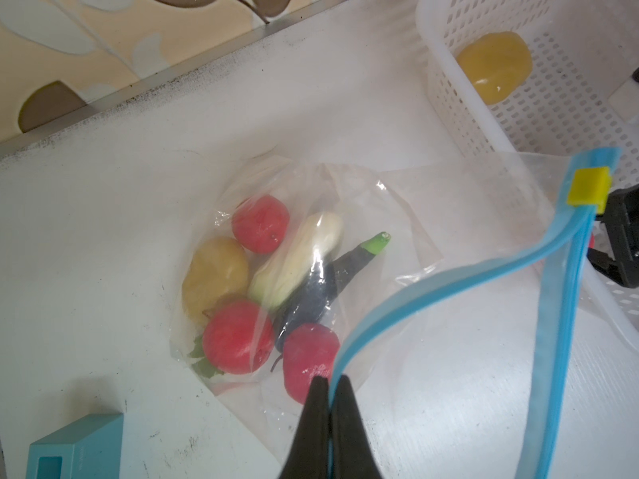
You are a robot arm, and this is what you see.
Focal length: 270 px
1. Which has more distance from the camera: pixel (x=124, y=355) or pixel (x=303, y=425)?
pixel (x=124, y=355)
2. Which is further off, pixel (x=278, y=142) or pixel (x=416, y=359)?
pixel (x=278, y=142)
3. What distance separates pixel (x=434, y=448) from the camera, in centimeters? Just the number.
27.8
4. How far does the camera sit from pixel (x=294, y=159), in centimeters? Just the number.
33.8
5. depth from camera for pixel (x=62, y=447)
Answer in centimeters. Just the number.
25.6
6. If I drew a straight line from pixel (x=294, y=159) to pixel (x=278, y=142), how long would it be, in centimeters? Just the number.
3.0
